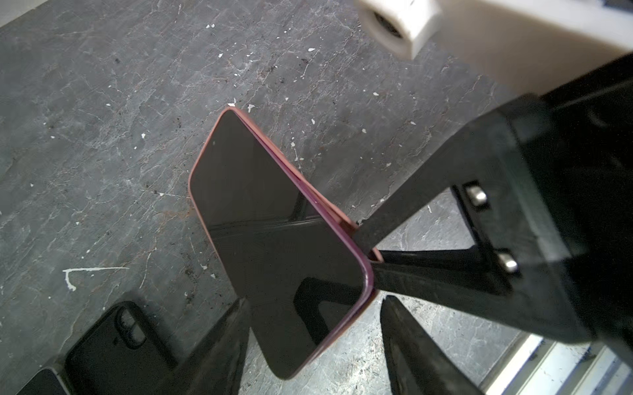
Q: does point (312,14) sit further than 0.1 meters away from the lens
True or false?
A: True
Q: How much distance separates the camera from point (552,246)?
A: 0.060 meters
Q: Now determine: point (386,155) or point (462,152), which is farther from the camera?
A: Point (386,155)
Q: distance from point (390,110) to point (462,152)?
A: 0.217 meters
Q: Can you estimate how far point (552,246) is from point (312,14)?
A: 0.360 meters
